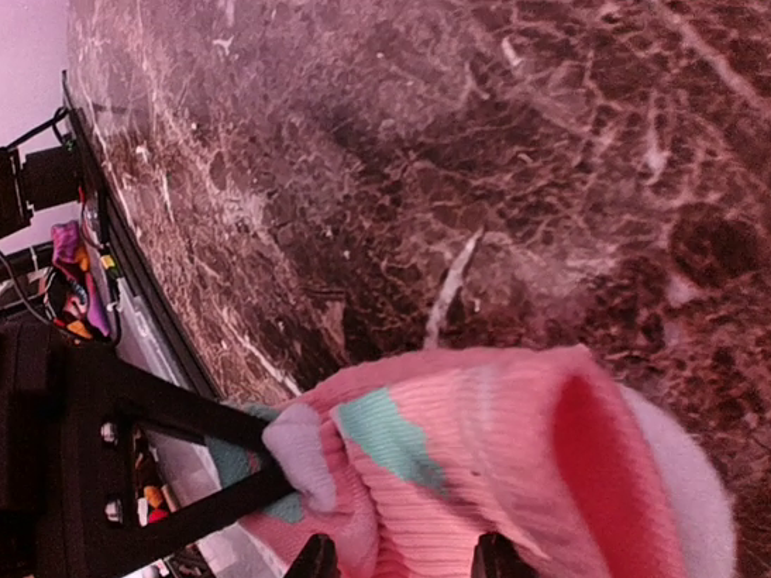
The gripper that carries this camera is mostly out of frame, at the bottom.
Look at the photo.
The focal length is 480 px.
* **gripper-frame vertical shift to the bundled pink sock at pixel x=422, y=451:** 2 cm up
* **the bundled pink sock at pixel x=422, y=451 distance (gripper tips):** 3 cm
